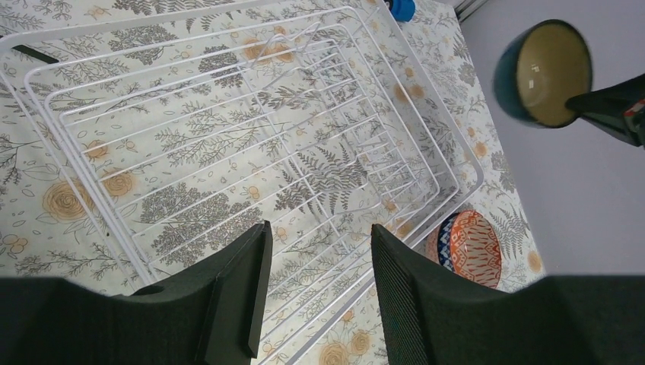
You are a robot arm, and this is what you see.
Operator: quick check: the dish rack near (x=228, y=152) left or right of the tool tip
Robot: Left.
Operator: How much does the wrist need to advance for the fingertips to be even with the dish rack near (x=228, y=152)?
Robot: Looks like 201 millimeters.
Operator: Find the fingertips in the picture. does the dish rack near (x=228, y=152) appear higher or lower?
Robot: In the picture, the dish rack near (x=228, y=152) appears higher than the fingertips.
